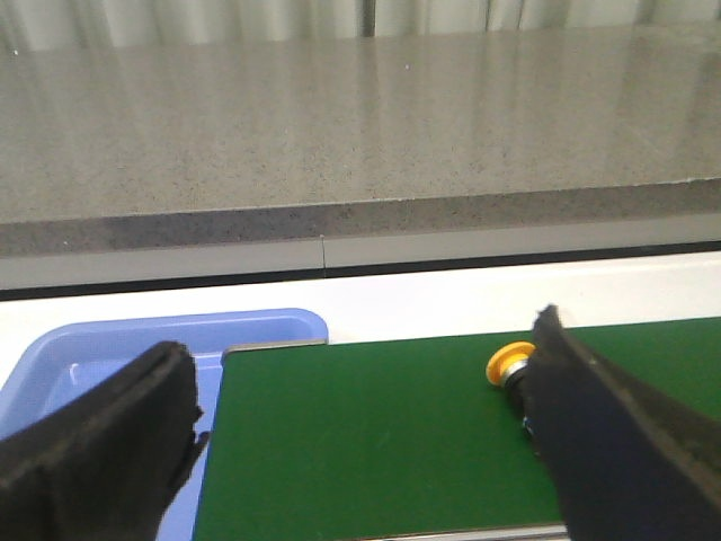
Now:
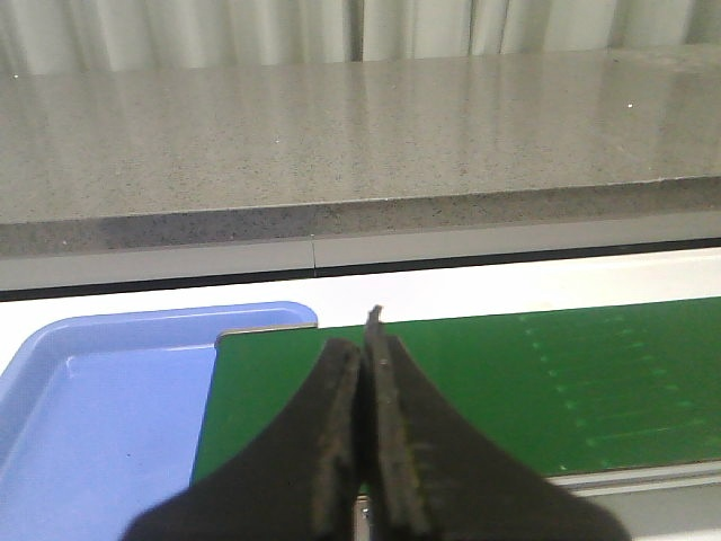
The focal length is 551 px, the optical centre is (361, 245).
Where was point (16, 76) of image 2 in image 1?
[15, 52]
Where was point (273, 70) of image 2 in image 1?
[280, 47]
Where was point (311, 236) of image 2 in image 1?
[321, 236]
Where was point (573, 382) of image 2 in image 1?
hidden
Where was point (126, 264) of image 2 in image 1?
[130, 264]
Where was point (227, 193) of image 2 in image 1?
[233, 190]
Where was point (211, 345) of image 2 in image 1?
[219, 357]
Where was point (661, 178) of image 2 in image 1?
[691, 178]
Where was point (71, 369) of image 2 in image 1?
[75, 377]
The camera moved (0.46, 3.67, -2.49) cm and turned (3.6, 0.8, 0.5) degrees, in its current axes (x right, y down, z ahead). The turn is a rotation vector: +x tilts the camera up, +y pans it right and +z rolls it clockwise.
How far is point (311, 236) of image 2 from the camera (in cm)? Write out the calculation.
Match in image 1: (321, 236)
Lens distortion: small
Without the rotation = (321, 236) rotated by (-3.6, -0.8, -0.5) degrees = (313, 271)
Shift in y = 271 - 236 = 35 px
Pixels from centre = 271 - 245 = 26 px
Depth = (focal length * move down - pixels from centre * move ahead) / shift = (551 * 3.67 - 26 * (-2.49)) / 35 = (2022.17 - (-64.74)) / 35 = 2086.91 / 35 = 59.6 cm
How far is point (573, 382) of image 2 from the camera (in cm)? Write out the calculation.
Match in image 1: hidden, so can't triangulate
Estimated depth ≈ 37.8 cm
